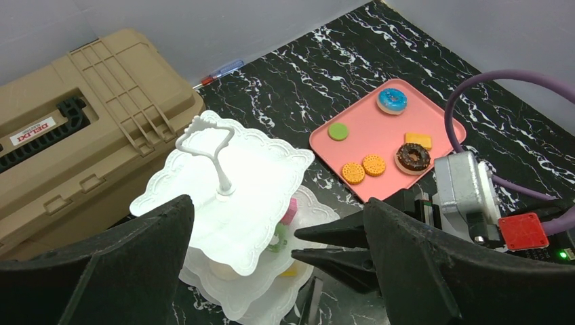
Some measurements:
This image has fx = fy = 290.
Is the distance from the camera to the point at (x=462, y=284) smaller than the distance from the camera to the point at (x=485, y=233)? Reply YES or NO.
YES

Is the distance from the camera to the point at (x=310, y=89) smaller than the distance from the camera to the point at (x=420, y=266)? Reply YES or NO.
NO

Is the distance from the camera to the point at (x=450, y=285) smaller than the distance from the camera to the point at (x=372, y=55)? Reply YES or NO.
YES

the camera and the point at (x=213, y=36) more than 90 centimetres apart? Reply YES or NO.
NO

Determine the distance from the point at (x=372, y=55) to the point at (x=462, y=284). [centimetres]
79.9 centimetres

In the actual world, the point at (x=485, y=233) is how far from the point at (x=450, y=285)? [centimetres]
12.6 centimetres

